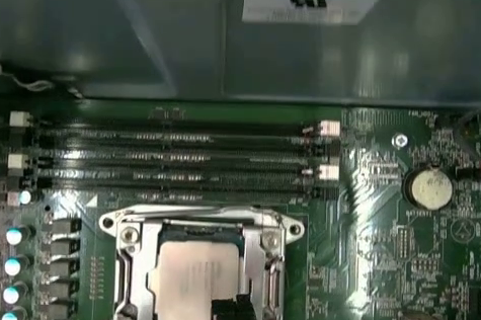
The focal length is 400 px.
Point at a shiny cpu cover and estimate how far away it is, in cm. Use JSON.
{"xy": [196, 282], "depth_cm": 19.4}
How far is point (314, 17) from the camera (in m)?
0.10
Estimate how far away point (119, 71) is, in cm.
16.3
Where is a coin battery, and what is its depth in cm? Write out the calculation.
Pixel: (427, 185)
Edge pixels: (401, 187), (453, 187)
Size in the image = 453 - 401 = 52 px
Real size: about 2.4 cm
Depth = focal length * real size / size in the image = 400 * 2.4 / 52 = 18.5 cm
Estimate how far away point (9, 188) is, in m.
0.19
